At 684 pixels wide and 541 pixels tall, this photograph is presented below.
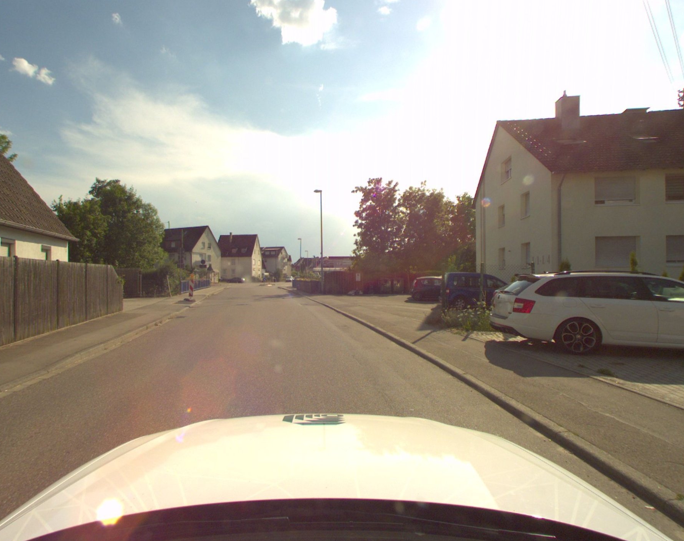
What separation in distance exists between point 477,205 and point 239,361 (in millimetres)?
27042

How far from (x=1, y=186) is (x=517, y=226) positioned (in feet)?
77.5

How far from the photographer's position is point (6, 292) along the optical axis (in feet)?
23.2

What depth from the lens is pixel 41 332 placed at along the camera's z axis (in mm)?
8326

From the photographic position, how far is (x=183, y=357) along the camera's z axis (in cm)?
748

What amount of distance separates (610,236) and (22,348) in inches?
868

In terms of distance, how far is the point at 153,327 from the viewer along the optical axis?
1123cm

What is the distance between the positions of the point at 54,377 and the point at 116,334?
403 centimetres

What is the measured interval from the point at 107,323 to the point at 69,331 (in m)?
2.10

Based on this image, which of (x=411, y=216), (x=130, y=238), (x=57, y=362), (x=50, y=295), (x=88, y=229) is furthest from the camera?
(x=411, y=216)

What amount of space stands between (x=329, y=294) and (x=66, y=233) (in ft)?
62.1

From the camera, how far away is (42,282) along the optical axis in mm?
8395

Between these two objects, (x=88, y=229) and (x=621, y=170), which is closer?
(x=621, y=170)

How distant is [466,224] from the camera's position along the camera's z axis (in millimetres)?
40128

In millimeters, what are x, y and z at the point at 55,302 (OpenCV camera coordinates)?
(-7474, 832, 8980)

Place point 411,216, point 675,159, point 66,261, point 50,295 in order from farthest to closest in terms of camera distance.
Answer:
point 411,216 > point 675,159 > point 66,261 > point 50,295

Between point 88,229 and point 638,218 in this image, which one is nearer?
point 638,218

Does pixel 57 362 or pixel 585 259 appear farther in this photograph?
pixel 585 259

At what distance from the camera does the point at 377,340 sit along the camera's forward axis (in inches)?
363

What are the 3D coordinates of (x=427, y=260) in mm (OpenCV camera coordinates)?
(8115, -946, 37048)

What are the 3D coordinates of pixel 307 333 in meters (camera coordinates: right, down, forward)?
(-1.00, 1.72, 10.24)

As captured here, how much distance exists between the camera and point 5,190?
35.7ft

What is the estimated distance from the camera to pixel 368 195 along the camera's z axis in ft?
136
